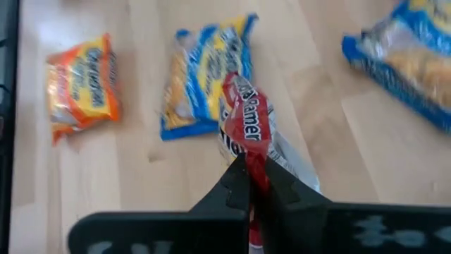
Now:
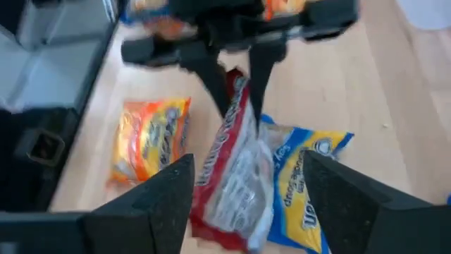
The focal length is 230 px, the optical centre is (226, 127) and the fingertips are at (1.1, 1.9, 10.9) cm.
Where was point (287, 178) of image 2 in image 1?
[204, 72]
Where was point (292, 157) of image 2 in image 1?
[204, 51]
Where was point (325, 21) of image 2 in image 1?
out of view
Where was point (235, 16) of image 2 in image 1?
out of view
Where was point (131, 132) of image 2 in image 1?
[58, 81]
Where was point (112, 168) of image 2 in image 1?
[51, 121]
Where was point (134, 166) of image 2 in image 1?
[69, 110]
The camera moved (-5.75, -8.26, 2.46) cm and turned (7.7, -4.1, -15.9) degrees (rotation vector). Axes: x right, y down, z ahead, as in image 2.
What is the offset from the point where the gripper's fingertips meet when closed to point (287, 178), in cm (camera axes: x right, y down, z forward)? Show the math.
Match in image 1: (204, 72)
Lens distortion: small
With the camera's turn undone = (204, 72) rotated by (-7.7, 4.1, 15.9) degrees = (232, 102)
Parallax in y = 102 - 178 = -76 px
Pixels from centre = 102 - 127 = -25 px
Depth = (focal length × move down - pixels from centre × move ahead) / parallax = (230 × (-8.26) - (-25) × 2.46) / (-76) = (-1899.8 - (-61.5)) / (-76) = -1838.3 / (-76) = 24.2 cm
Right of the camera = (x - centre x) × depth / focal length = (287 - 226) × 24.2 / 230 = 6.4 cm
Down from the camera = (y - centre y) × depth / focal length = (178 - 127) × 24.2 / 230 = 5.4 cm
Offset = (right, down, depth) - fingertips = (6.4, 5.4, 24.2) - (1.1, 1.9, 10.9) = (5.3, 3.5, 13.3) cm
Between the fingers? no
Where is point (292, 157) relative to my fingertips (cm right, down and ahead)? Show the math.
Match in image 1: (204, 51)
Lens distortion: small
With the camera's turn undone = (204, 51) rotated by (-7.7, 4.1, 15.9) degrees = (237, 83)
Parallax in y = 83 - 157 = -74 px
Pixels from centre = 83 - 127 = -44 px
Depth = (focal length × move down - pixels from centre × move ahead) / parallax = (230 × (-8.26) - (-44) × 2.46) / (-74) = (-1899.8 - (-108.24)) / (-74) = -1791.56 / (-74) = 24.2 cm
Right of the camera = (x - centre x) × depth / focal length = (292 - 226) × 24.2 / 230 = 6.9 cm
Down from the camera = (y - centre y) × depth / focal length = (157 - 127) × 24.2 / 230 = 3.2 cm
Offset = (right, down, depth) - fingertips = (6.9, 3.2, 24.2) - (1.1, 1.9, 10.9) = (5.8, 1.3, 13.3) cm
Between the fingers? no
